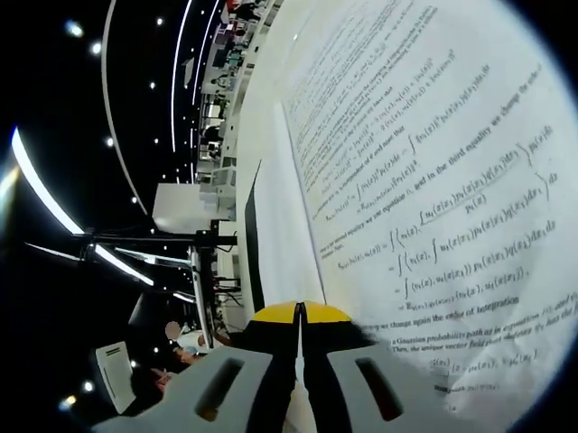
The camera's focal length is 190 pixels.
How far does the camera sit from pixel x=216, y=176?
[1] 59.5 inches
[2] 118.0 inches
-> 2
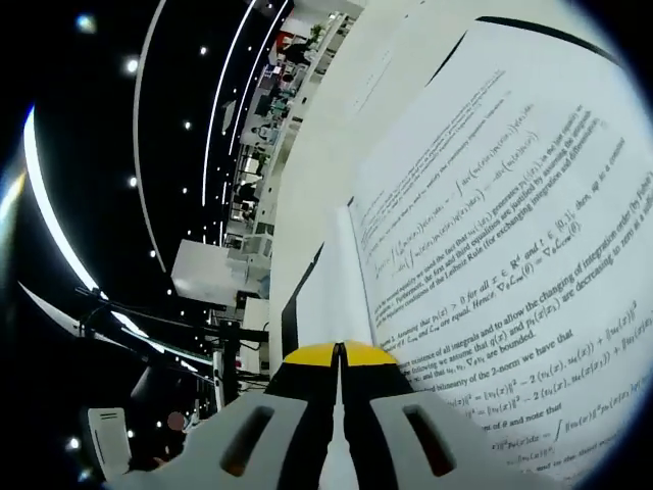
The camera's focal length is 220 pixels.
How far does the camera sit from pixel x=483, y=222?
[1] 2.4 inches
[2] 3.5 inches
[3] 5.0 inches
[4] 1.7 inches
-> 1
